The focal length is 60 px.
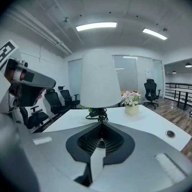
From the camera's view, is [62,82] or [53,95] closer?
[53,95]

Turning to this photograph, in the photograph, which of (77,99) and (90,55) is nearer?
(90,55)

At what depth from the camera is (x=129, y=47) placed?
1.738 m

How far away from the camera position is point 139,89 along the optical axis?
2.029m

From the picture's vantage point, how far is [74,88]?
2594 mm

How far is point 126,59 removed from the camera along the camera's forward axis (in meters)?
1.899

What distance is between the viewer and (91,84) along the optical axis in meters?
0.154

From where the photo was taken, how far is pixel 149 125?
238 mm

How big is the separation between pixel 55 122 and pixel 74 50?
10.048 feet

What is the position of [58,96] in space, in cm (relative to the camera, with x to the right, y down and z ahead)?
(-151.0, 4.1, 213.3)

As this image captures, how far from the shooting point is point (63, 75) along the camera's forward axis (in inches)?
96.06

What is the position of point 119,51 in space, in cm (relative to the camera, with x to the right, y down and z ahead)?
(93.3, -191.1, 188.1)

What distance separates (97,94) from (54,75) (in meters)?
2.572

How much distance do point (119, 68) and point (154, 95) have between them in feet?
5.652

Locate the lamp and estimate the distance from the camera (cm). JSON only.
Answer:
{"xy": [100, 81], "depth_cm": 15.0}

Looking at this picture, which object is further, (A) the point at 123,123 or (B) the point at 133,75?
(B) the point at 133,75

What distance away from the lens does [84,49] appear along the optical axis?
212.8 centimetres

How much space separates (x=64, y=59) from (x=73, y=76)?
1.023m
